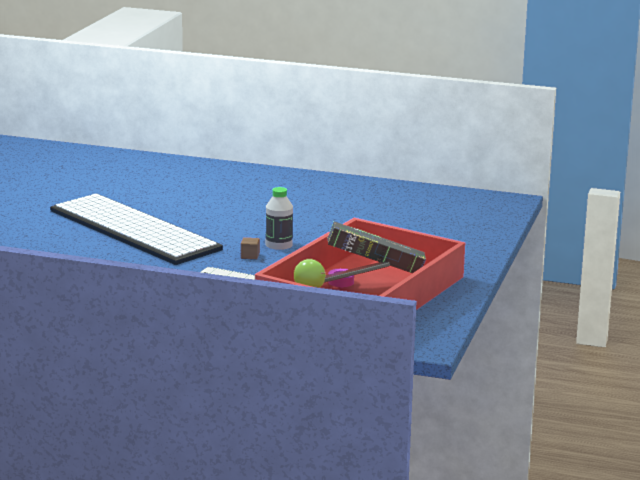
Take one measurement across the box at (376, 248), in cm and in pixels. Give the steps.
Actual span: about 19.8 cm
Edges: (329, 232), (423, 264)
Span in the image = sqrt((423 - 329)^2 + (264 - 232)^2) = 99 px
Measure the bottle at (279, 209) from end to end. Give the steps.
Actual span: about 13.3 cm
Edges: (279, 187), (279, 249)
Span in the image = 249 - 187 = 62 px
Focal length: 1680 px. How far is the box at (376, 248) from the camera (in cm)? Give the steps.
Depth = focal length * actual span / span in the image = 1680 * 19.8 / 99 = 336.0 cm
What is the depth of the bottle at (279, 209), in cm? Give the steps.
Depth = focal length * actual span / span in the image = 1680 * 13.3 / 62 = 360.4 cm
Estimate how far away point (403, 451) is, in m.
2.68
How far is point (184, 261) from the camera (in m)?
3.46
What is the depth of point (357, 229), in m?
3.35
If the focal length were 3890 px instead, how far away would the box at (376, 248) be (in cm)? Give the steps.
Depth = focal length * actual span / span in the image = 3890 * 19.8 / 99 = 778.0 cm
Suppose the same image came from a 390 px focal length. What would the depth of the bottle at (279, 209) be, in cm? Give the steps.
Depth = focal length * actual span / span in the image = 390 * 13.3 / 62 = 83.7 cm
